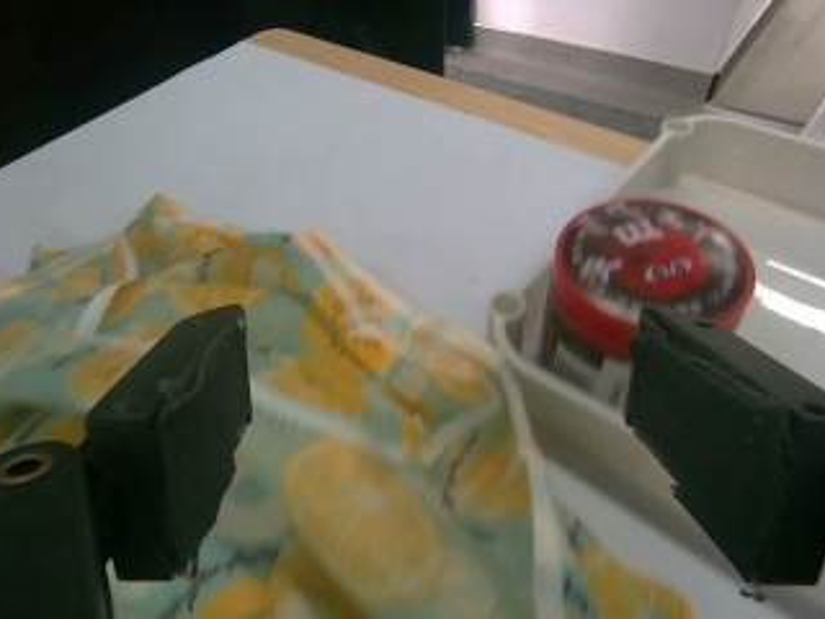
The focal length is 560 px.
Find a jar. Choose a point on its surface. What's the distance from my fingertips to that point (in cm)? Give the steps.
Where the fingertips would meet: pixel (435, 341), depth: about 11.2 cm
Jar: pixel (643, 251), depth: about 19.0 cm
Forward = object depth - fingertip depth = 19.0 - 11.2 = 7.8 cm
Right of the fingertips: about 7.7 cm
Down from the fingertips: about -2.6 cm
Total distance = sqrt(forward^2 + right^2 + down^2) = sqrt(7.8^2 + 7.7^2 + (-2.6)^2) = 11.3 cm
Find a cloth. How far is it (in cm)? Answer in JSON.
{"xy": [393, 517], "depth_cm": 18.5}
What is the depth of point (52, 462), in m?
0.06
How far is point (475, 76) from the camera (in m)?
1.73
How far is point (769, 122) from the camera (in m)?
1.39
